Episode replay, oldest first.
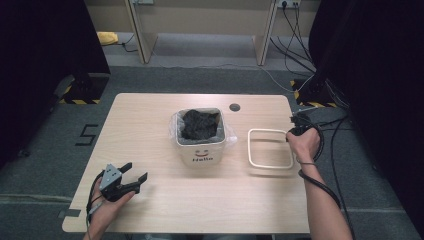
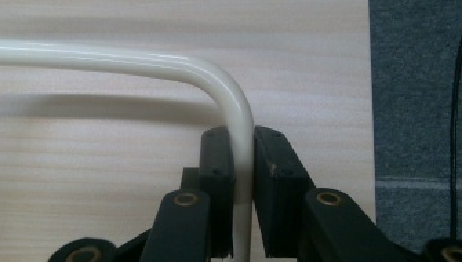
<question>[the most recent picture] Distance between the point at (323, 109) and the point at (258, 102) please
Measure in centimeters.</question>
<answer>It's about 3 centimeters.</answer>
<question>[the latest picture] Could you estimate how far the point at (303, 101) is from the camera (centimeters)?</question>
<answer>About 16 centimeters from the camera.</answer>
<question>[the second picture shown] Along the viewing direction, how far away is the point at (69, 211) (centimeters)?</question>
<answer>The camera is 15 centimeters from the point at (69, 211).</answer>
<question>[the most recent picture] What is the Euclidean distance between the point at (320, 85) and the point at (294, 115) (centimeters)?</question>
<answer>Roughly 2 centimeters.</answer>
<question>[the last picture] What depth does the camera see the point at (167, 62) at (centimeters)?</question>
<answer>Its depth is about 11 centimeters.</answer>
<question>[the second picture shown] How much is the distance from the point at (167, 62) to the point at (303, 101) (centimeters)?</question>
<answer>~8 centimeters</answer>
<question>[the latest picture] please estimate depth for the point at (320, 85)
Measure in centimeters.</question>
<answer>Estimated at 16 centimeters.</answer>
